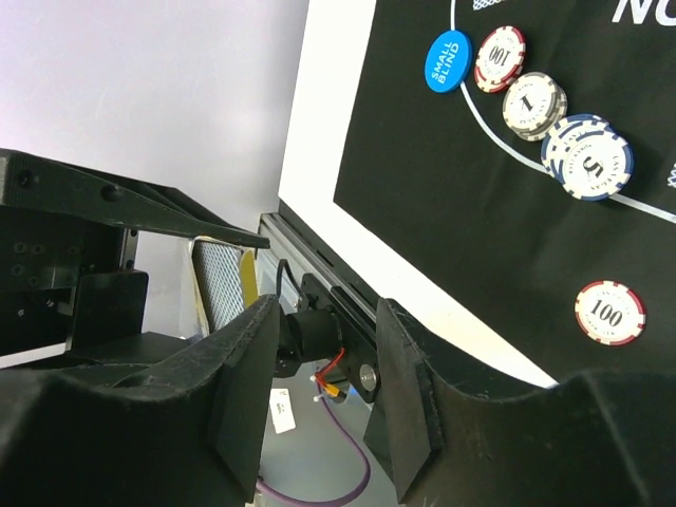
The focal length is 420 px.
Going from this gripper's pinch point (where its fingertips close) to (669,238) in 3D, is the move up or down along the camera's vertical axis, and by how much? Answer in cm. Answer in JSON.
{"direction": "up", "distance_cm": 2.6}

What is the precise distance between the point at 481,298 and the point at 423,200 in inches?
4.32

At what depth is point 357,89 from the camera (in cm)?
48.1

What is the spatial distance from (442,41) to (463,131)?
0.083m

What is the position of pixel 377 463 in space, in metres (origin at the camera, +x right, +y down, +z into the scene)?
(0.048, 0.245, 0.479)

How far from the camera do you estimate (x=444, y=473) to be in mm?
64

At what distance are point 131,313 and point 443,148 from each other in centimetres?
28.3

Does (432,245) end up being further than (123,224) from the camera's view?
Yes

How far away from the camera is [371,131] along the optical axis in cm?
46.3

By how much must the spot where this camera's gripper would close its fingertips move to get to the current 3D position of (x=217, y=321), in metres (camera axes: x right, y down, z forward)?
(-0.050, 0.013, 0.037)

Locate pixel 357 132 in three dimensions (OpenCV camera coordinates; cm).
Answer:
(2.5, -13.9, 48.5)

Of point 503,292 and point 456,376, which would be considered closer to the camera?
point 456,376

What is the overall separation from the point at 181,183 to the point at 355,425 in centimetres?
43.9

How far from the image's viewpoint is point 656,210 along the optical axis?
0.768ft

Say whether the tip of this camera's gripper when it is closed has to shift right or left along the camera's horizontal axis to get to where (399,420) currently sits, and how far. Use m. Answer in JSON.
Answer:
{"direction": "right", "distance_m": 0.017}

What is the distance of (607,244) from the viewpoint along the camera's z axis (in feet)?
0.844

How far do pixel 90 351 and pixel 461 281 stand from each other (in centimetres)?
28.0

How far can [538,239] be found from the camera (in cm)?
29.8

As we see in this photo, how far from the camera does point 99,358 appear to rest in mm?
201

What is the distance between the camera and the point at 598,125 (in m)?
0.237

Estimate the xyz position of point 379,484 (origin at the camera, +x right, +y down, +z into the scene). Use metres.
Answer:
(0.051, 0.267, 0.475)

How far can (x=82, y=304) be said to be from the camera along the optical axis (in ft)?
0.712

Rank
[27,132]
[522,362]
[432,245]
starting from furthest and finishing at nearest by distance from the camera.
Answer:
[27,132], [432,245], [522,362]

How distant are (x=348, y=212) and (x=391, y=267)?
0.342ft

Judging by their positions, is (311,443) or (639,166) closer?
(639,166)

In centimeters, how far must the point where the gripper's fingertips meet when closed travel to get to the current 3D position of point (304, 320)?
35.6

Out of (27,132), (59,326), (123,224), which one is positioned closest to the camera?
(123,224)
